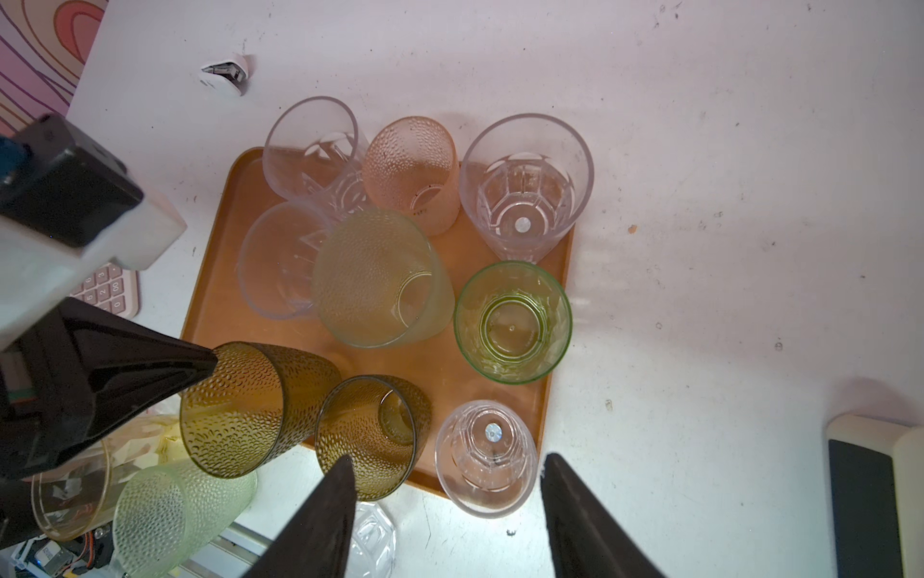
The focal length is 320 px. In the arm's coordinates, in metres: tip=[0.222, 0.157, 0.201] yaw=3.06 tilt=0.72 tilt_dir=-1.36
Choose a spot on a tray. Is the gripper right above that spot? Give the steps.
Tray: at (210, 309)
Where the gripper would land: (489, 406)
Error right in the picture ≈ -0.307 m
Error up in the picture ≈ 0.085 m
Picture right, in the arm's axes = (cos(yaw), sin(yaw)) = (cos(3.06), sin(3.06)) = (-0.997, 0.082)
Picture up, in the arm's axes = (-sin(yaw), cos(yaw)) = (-0.082, -0.997)
Move = error right × picture right + error up × picture up = -0.307 × (-0.997, 0.082) + 0.085 × (-0.082, -0.997) = (0.299, -0.110) m
New position = tip + move = (0.222, 0.157) + (0.299, -0.110) = (0.521, 0.047) m
Distance to move = √(0.299² + (-0.110)²) = 0.319 m
Lined up (within 0.02 m)? 0.319 ≥ 0.02, so no
